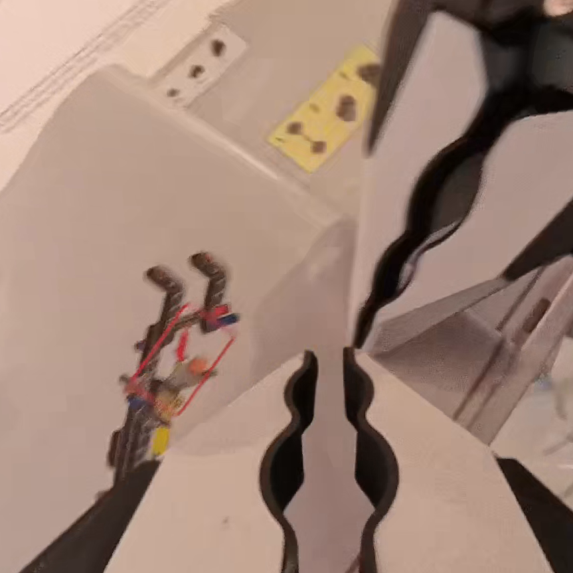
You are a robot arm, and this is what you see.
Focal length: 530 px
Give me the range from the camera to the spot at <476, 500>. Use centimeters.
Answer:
7.8
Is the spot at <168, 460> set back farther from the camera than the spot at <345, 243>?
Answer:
No
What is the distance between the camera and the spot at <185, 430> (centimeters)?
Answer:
19.8
